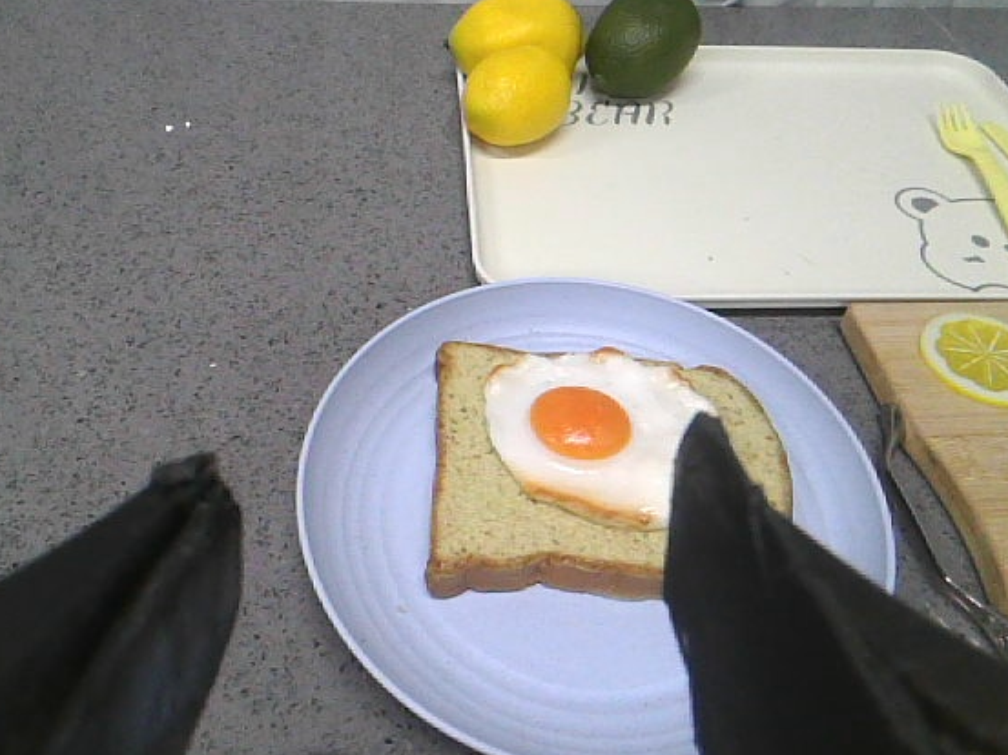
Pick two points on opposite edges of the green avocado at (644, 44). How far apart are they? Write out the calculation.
Real size: about 6.2 cm
Opposite edges: (607, 7), (675, 76)
Size in pixels = sqrt((675 - 607)^2 + (76 - 7)^2) = 97 px
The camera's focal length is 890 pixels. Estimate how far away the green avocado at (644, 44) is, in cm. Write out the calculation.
Distance = focal length * real size / size in pixels = 890 * 6.2 / 97 = 56.9 cm
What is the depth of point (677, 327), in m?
0.415
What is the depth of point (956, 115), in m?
0.595
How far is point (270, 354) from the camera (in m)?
0.426
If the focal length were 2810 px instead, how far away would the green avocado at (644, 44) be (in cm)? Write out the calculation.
Distance = focal length * real size / size in pixels = 2810 * 6.2 / 97 = 179.6 cm
